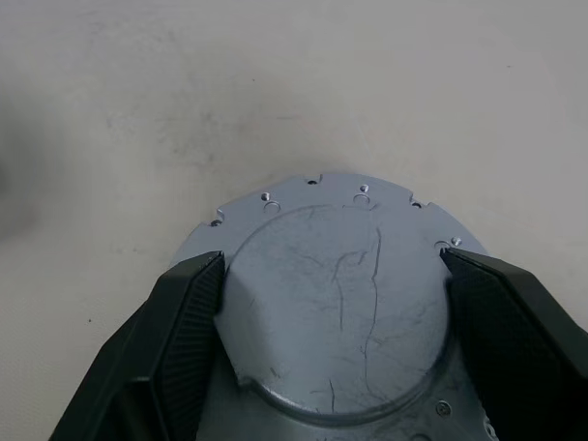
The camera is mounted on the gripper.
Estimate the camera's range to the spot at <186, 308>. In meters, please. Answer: about 0.070 m
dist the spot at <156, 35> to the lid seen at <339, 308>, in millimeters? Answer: about 171 mm
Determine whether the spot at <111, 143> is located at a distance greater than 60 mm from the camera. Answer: yes
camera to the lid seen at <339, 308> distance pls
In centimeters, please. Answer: about 8.8 cm
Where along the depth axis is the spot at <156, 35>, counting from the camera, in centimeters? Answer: about 18.8 cm
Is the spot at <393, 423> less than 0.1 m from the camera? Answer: yes
